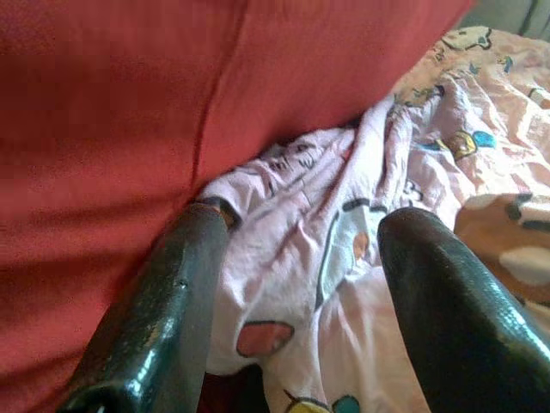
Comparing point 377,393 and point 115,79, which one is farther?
point 377,393

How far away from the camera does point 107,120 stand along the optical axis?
14.1cm

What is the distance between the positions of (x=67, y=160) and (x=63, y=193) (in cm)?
1.8

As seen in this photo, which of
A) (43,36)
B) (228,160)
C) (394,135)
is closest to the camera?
(43,36)

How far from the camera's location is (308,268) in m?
0.34

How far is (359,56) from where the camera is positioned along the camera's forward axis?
1.180 ft

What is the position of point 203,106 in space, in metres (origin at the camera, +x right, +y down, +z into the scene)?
(-0.039, -0.054, 0.187)

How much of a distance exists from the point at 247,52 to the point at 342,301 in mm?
267

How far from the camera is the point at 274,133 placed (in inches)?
14.76

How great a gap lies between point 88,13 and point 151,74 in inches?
1.50

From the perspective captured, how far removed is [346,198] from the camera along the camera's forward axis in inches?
15.48

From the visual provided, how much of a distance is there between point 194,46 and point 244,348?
10.89 inches

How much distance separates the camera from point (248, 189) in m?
0.35

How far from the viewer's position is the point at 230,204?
0.33 m

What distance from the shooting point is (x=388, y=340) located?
331mm

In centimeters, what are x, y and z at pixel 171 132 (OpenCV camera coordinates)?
(-5.4, -3.9, 18.2)

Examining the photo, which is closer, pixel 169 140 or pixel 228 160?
pixel 169 140

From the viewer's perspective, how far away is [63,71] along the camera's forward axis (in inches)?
4.28

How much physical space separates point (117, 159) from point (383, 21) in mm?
289

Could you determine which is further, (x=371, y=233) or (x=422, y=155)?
(x=422, y=155)

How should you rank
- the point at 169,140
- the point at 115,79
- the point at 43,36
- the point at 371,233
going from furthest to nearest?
the point at 371,233
the point at 169,140
the point at 115,79
the point at 43,36

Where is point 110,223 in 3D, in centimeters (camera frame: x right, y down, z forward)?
(-9.3, 0.9, 19.5)

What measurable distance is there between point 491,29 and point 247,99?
3.827 feet
